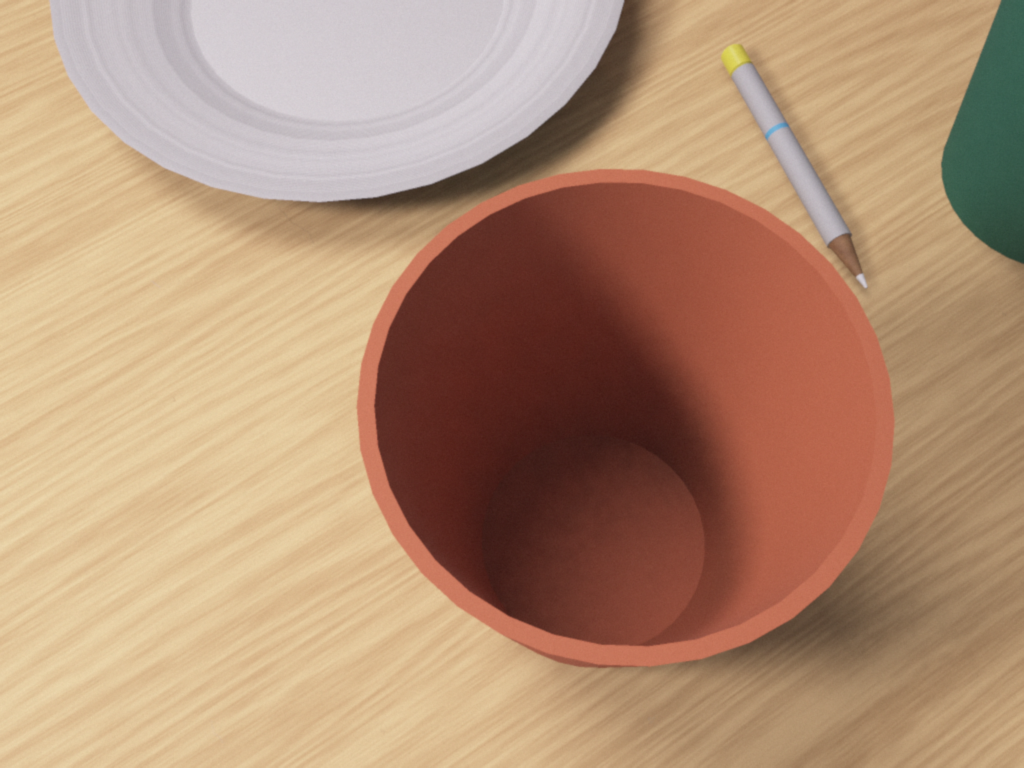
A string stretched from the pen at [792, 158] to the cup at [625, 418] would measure 4.0 inches.
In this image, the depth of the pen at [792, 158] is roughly 12.2 inches.
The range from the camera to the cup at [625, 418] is 10.6 inches.
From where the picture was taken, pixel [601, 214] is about 7.9 inches away.
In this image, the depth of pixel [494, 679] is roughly 10.2 inches.
